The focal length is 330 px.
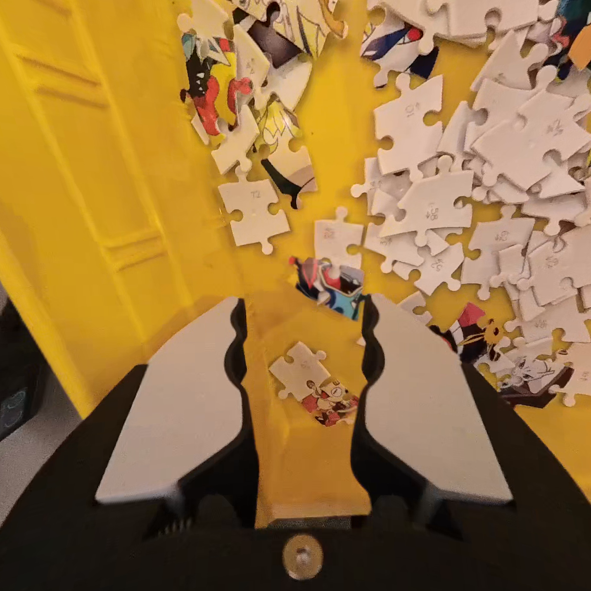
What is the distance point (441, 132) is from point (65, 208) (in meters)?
0.132

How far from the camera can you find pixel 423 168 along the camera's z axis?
0.142 meters

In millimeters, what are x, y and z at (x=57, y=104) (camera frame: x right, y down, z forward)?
(-61, -48, 93)

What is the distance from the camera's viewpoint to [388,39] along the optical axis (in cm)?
13.1

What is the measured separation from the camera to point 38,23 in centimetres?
9.3

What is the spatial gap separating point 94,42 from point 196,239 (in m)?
0.064

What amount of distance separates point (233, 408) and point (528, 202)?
0.469 ft

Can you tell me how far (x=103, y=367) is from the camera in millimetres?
89

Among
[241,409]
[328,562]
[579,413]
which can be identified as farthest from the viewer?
[579,413]

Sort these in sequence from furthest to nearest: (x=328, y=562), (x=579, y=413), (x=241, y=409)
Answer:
(x=579, y=413), (x=241, y=409), (x=328, y=562)

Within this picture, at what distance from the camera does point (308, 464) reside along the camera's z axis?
173 millimetres

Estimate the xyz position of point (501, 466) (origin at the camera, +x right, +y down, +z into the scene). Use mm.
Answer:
(41, 34, 61)

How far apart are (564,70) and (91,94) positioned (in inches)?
6.19

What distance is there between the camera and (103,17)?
0.115 m

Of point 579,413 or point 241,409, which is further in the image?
point 579,413

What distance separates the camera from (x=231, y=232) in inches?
6.62

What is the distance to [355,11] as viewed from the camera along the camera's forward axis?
134mm

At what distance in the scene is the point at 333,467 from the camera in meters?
0.167

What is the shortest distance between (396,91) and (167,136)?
3.59 inches

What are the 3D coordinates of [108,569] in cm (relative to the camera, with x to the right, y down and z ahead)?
(-2.7, 4.0, 4.5)

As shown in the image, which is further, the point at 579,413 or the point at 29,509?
the point at 579,413
